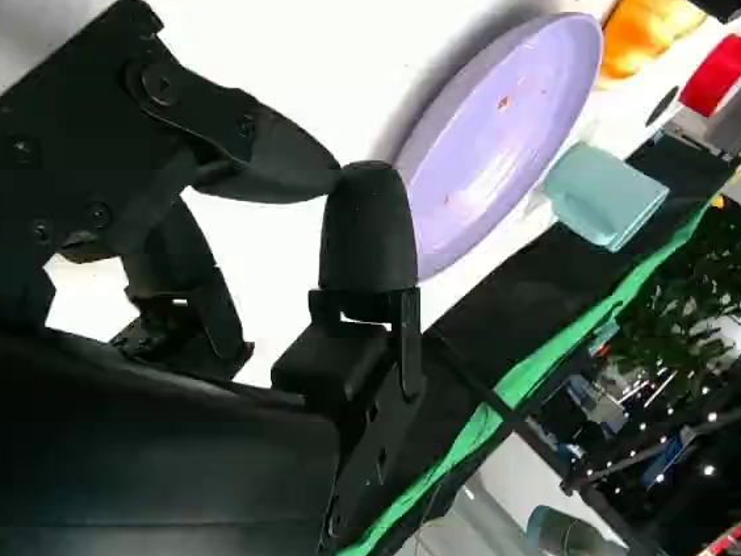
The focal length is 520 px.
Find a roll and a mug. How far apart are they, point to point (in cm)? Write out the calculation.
Roll: pixel (644, 21), depth ≈ 33.9 cm
Mug: pixel (602, 197), depth ≈ 48.3 cm
Gap across the image ≈ 9.8 cm
Depth gap = 48.3 − 33.9 = 14.4 cm
Total distance = √(gap across the image² + depth gap²) = √(9.8² + 14.4²) = 17.4 cm
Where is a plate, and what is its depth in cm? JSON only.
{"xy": [507, 126], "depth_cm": 35.4}
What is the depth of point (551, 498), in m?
1.58
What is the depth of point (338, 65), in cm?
21.0
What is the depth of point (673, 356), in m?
3.29
